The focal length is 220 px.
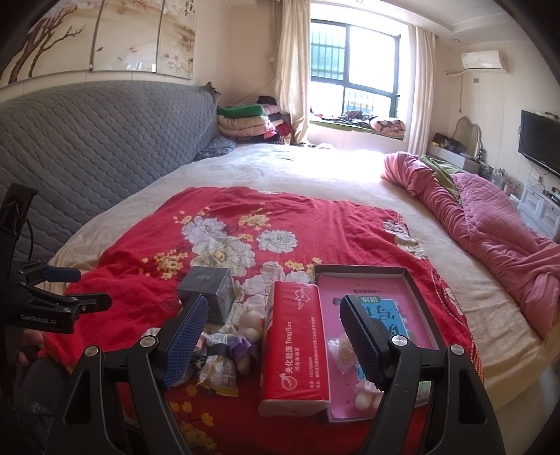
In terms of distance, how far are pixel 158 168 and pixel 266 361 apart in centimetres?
114.1

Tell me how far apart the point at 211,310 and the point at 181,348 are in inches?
10.62

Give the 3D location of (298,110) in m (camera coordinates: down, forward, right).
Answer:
(-1.609, 2.347, 0.284)

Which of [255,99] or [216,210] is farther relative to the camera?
[255,99]

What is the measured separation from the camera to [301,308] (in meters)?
0.276

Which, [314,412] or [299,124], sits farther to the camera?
[299,124]

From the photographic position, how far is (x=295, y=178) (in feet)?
3.309

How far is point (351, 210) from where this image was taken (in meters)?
0.706

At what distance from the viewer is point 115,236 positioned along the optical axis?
52.5 centimetres

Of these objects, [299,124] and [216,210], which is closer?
[216,210]

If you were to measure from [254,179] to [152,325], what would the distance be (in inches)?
31.07

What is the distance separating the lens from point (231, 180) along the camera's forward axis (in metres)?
0.950

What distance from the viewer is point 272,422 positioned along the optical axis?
207 mm

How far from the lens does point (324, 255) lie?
0.514 m

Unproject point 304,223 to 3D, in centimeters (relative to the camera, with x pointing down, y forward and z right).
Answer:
(-4.9, 64.1, 8.4)

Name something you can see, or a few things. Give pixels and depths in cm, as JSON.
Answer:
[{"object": "shallow tray", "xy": [400, 295], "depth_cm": 39.4}, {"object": "red tissue pack", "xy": [294, 354], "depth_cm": 21.8}]

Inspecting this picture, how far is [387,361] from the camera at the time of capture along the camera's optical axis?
6.6 centimetres

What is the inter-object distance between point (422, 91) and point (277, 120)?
82.77 inches
